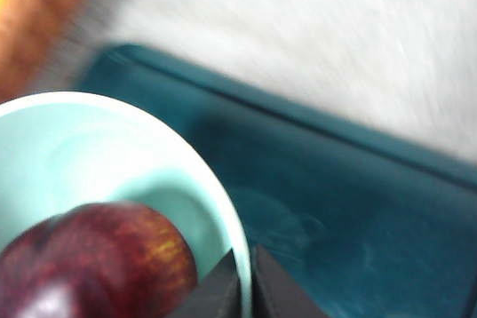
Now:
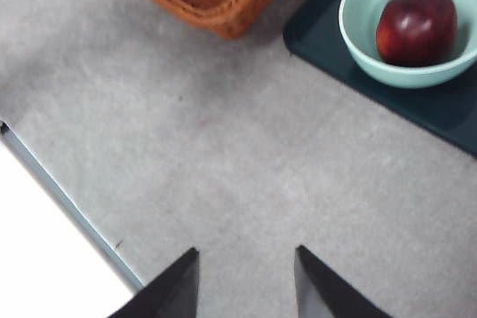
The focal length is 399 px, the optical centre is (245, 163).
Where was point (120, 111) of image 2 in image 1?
out of view
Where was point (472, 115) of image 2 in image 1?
out of view
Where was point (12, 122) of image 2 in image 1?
out of view
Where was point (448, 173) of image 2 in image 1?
out of view
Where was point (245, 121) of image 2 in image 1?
out of view
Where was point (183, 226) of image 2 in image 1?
out of view
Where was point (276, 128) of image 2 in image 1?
out of view
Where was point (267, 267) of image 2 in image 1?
out of view
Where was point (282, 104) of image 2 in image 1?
out of view
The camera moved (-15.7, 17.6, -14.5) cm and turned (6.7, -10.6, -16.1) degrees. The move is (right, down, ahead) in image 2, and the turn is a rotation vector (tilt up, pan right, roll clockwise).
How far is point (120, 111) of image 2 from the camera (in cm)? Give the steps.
In image 1: out of view, so can't triangulate
Depth ≈ 43.9 cm
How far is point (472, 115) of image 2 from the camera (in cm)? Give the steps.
In image 1: out of view, so can't triangulate
Depth ≈ 32.5 cm
